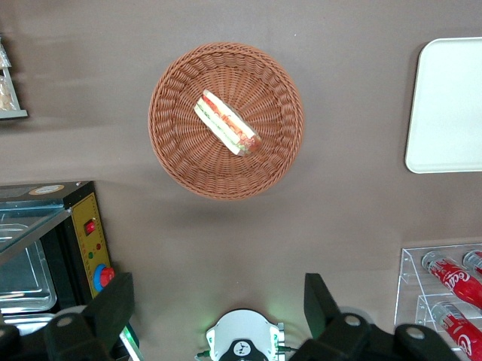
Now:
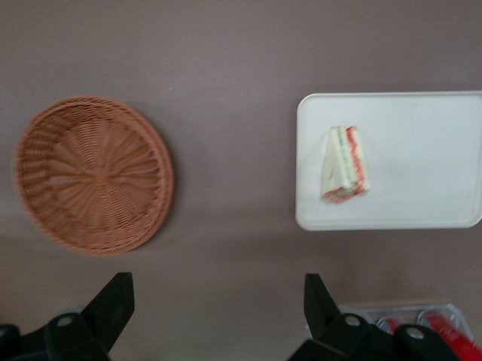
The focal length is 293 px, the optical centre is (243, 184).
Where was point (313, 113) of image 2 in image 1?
[435, 60]
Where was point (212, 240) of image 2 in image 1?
[324, 185]
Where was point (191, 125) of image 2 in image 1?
[314, 72]
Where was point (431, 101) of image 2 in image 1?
out of view
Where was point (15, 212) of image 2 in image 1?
[137, 161]
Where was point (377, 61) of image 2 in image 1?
out of view
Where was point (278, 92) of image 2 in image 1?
[402, 38]
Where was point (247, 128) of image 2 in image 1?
[368, 75]
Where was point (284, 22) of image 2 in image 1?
out of view
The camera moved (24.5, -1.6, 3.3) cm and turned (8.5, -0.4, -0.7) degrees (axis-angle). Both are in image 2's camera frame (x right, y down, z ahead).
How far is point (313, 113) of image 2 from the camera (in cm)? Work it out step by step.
In image 1: (435, 60)
Lens distortion: small
With the camera's turn undone = (435, 60) rotated by (-8.5, 0.4, 0.7) degrees = (430, 110)
Disparity in x = 430 − 313 = 117 px
Pixels from centre = 430 − 243 = 187 px
Depth = (focal length × move right − pixels from centre × move ahead) / disparity = (293 × 24.5 − 187 × 3.3) / 117 = (7178.5 − 617.1) / 117 = 6561.4 / 117 = 56.1 cm
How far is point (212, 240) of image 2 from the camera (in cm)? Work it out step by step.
In image 1: (324, 185)
Lens distortion: small
With the camera's turn undone = (324, 185) rotated by (-8.5, 0.4, 0.7) degrees = (327, 230)
Disparity in x = 327 − 212 = 115 px
Pixels from centre = 327 − 243 = 84 px
Depth = (focal length × move right − pixels from centre × move ahead) / disparity = (293 × 24.5 − 84 × 3.3) / 115 = (7178.5 − 277.2) / 115 = 6901.3 / 115 = 60.0 cm
